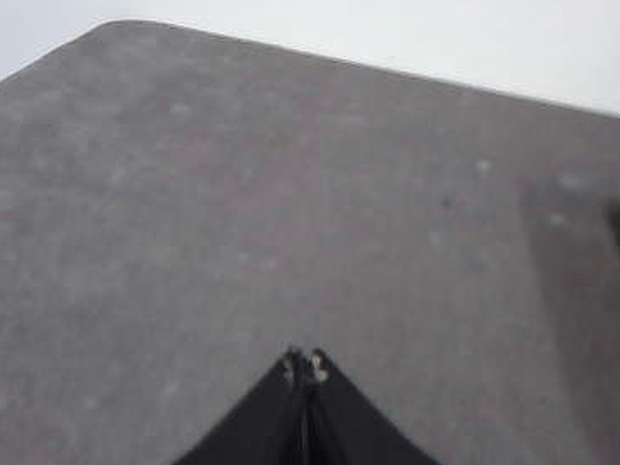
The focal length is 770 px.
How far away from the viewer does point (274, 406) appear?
108 millimetres

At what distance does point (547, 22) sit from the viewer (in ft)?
2.336

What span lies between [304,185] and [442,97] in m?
0.266

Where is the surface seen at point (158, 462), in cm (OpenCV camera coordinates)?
(-5.5, 8.3, 28.1)

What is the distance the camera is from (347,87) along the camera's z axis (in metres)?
0.694

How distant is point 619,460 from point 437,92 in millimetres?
455

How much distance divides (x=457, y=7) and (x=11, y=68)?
450mm

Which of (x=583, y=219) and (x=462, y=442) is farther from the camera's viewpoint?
(x=583, y=219)

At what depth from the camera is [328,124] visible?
1.976ft

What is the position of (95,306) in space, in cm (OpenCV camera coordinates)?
(-9.8, 3.4, 35.2)

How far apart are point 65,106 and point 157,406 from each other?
30.8 centimetres

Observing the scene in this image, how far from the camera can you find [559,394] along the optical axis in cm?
35.3

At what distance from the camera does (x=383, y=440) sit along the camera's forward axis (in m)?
0.098

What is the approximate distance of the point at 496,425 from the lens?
330 mm

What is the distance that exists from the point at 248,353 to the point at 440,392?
86 millimetres

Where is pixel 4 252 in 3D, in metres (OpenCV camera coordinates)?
(-0.149, 0.009, 0.376)

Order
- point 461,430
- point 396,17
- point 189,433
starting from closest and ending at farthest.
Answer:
point 189,433 → point 461,430 → point 396,17

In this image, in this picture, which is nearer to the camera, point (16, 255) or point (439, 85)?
point (16, 255)

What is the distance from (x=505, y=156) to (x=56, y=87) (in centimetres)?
34.7

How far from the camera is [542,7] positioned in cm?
70.7

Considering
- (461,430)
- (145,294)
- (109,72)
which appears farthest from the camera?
(109,72)

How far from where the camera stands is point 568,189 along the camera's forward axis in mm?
562

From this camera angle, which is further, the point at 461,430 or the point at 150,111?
the point at 150,111
